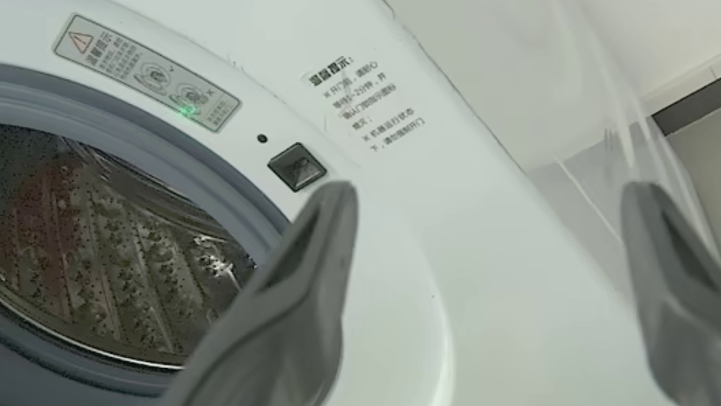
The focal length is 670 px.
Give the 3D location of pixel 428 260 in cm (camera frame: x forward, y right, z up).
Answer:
(35.1, 3.5, -2.9)

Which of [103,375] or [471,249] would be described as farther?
[103,375]

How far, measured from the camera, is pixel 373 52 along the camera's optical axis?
284mm

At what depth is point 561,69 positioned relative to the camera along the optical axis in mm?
506

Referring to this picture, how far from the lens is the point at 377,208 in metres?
0.355

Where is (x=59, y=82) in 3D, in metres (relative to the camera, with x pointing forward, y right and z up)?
(0.350, -0.143, 0.059)

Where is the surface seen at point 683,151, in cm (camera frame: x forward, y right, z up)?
(88.7, 45.1, 7.3)

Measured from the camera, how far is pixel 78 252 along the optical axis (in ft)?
2.403

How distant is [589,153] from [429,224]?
0.162 m

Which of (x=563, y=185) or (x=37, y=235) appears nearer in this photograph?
(x=563, y=185)

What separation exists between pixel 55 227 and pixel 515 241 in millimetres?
534

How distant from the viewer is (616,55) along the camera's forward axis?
0.876 metres

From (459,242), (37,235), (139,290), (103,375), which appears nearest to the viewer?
(459,242)

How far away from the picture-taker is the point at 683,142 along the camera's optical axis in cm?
89.9

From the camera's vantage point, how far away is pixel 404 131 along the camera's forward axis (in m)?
0.305

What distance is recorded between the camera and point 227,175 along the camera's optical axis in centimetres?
36.8

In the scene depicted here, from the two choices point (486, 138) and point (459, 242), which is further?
point (459, 242)

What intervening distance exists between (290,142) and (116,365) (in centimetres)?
37.1

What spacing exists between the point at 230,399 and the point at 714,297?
2.37 inches

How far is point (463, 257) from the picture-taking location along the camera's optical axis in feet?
1.133

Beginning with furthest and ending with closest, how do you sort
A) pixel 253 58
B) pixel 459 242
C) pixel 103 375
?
pixel 103 375
pixel 459 242
pixel 253 58

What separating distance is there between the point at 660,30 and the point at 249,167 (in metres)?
0.694

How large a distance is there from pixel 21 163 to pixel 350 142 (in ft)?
1.614
